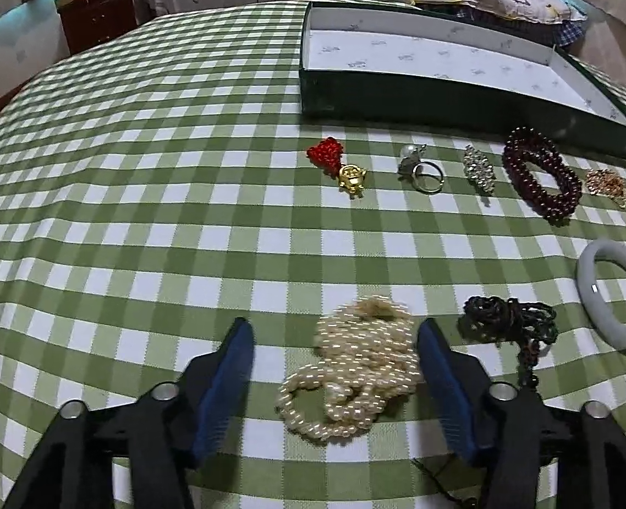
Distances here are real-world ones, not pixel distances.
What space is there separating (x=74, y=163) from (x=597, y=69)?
88.4 centimetres

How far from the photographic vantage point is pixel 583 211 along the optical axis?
0.552ft

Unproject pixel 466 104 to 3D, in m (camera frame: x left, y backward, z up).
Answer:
(-0.101, -0.193, 0.099)

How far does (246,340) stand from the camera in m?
0.112

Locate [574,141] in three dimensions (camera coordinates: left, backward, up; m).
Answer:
(-0.216, -0.208, 0.093)

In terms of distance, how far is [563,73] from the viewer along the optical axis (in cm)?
29.6

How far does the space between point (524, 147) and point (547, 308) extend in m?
0.126

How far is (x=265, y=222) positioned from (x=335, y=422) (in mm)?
95

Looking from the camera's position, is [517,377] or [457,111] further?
[457,111]

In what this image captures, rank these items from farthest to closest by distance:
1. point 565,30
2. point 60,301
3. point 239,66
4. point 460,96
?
point 565,30, point 239,66, point 460,96, point 60,301

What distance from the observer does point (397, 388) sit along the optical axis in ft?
0.357

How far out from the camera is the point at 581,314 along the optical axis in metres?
0.126

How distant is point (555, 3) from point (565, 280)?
1.595 metres

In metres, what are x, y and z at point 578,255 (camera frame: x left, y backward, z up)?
(-0.149, -0.148, -0.002)

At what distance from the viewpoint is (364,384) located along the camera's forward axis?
4.28 inches

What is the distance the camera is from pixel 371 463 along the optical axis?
9.9 cm

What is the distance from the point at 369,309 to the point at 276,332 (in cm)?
3.7

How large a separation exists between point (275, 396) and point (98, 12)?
219.0 cm

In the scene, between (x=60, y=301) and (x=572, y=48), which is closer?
(x=60, y=301)

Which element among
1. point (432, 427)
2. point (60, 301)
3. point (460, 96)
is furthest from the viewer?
point (460, 96)

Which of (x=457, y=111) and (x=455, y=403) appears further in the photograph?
(x=457, y=111)

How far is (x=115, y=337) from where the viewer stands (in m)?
0.124

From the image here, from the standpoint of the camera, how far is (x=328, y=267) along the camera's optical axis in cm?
14.6
